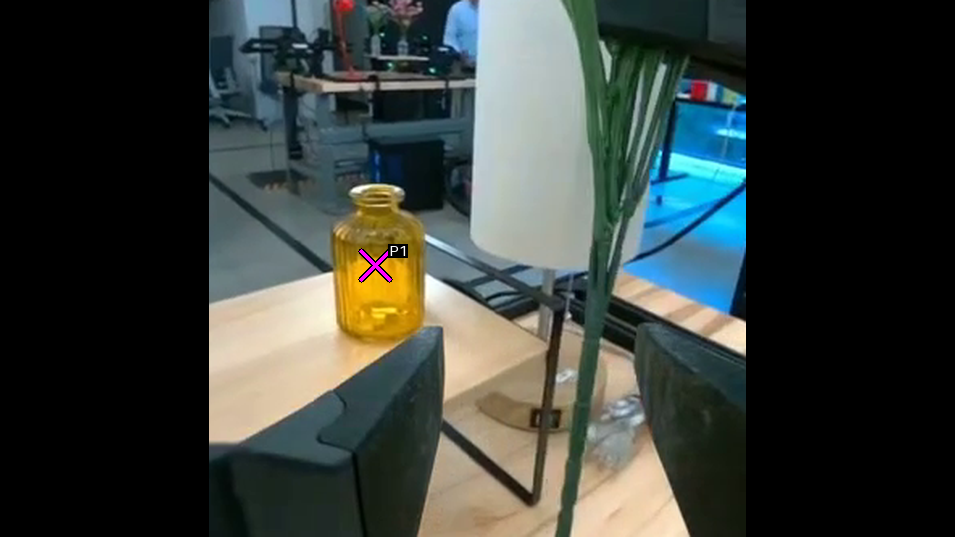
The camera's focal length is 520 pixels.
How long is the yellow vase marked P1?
10.3 centimeters

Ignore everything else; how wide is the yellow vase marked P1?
5.7 centimeters

